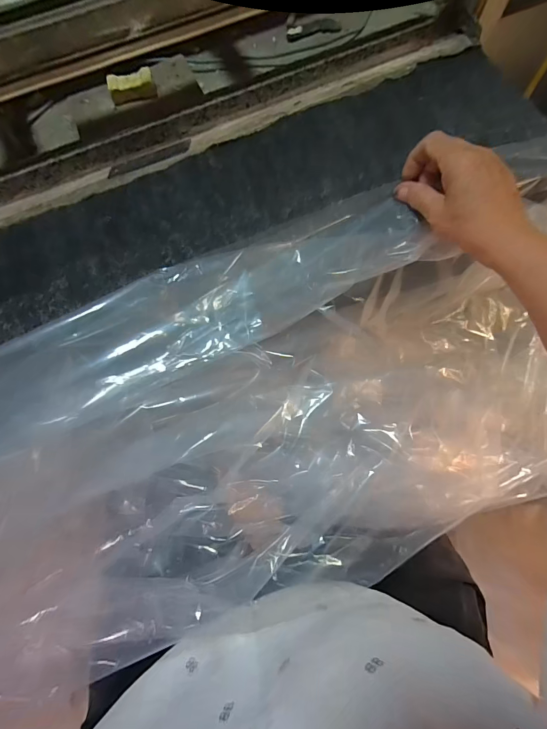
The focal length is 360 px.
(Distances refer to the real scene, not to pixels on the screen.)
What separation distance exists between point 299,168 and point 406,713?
1.488ft

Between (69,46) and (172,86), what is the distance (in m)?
0.121

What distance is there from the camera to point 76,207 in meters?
0.385

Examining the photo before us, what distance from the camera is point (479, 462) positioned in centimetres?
38.5

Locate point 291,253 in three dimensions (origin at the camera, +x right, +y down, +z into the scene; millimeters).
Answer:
(17, -110, 354)

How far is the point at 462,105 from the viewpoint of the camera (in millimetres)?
406

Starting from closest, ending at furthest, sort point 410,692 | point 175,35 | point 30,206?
point 410,692
point 175,35
point 30,206

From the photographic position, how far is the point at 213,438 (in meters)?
0.349

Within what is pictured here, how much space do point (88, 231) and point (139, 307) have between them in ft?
0.470

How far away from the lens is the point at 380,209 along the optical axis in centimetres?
37.4

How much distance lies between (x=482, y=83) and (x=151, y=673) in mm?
694

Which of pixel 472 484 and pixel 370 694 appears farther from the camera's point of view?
pixel 472 484

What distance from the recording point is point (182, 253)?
1.206ft

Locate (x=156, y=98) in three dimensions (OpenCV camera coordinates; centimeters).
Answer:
(-13.2, -30.1, 40.5)

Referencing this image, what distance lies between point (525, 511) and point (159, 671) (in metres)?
0.722

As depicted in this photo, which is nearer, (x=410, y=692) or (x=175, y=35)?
(x=410, y=692)

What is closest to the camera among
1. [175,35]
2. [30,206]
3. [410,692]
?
[410,692]

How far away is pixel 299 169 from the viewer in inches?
15.34

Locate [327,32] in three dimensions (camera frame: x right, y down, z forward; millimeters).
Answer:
(69, -420, 452)

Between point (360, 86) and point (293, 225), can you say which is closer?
point (293, 225)

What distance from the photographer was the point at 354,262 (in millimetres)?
354

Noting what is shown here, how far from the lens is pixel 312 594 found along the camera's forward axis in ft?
1.127

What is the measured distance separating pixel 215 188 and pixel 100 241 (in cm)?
13.5
